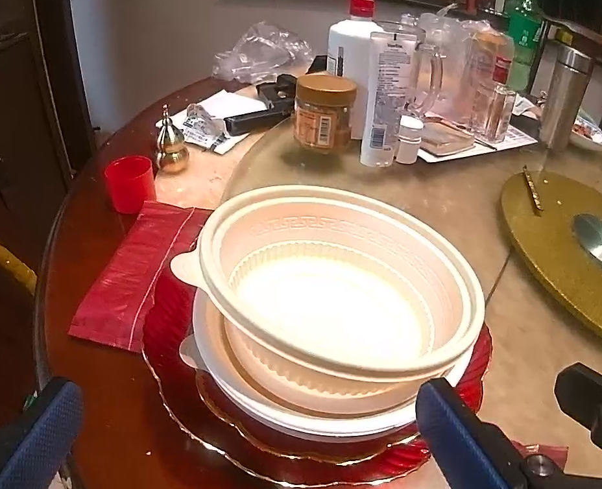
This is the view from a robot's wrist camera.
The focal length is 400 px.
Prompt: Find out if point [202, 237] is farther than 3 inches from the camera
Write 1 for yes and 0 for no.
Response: 1

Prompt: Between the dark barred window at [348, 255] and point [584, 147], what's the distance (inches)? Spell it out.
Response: no dark barred window in this image

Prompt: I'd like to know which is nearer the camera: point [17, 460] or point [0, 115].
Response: point [17, 460]

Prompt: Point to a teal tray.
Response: no teal tray visible

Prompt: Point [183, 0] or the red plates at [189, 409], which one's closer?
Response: the red plates at [189, 409]

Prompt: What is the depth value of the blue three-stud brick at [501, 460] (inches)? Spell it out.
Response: no blue three-stud brick in view

